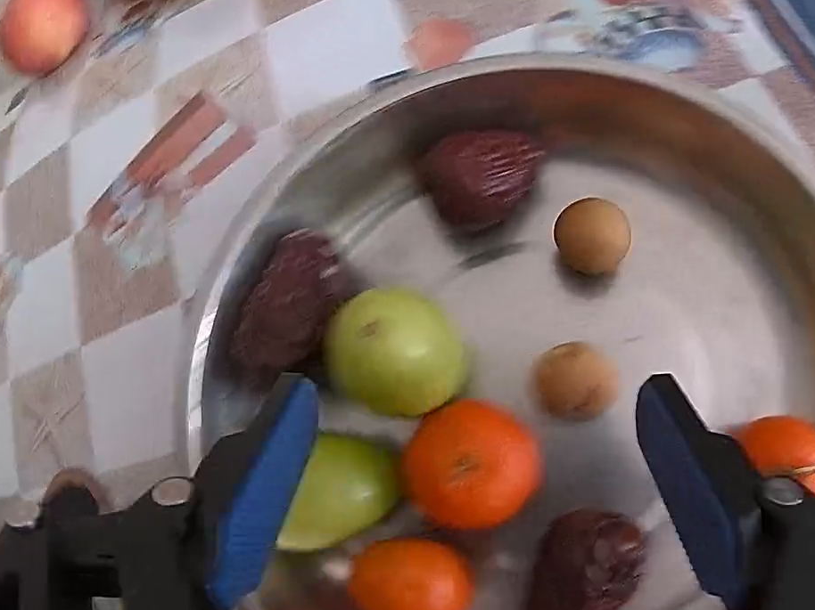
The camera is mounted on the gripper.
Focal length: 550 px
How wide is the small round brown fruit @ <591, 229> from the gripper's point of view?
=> around 1 in
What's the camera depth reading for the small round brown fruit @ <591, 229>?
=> around 7 in
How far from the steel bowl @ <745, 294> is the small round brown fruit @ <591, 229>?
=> around 2 in
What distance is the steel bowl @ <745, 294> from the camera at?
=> around 7 in
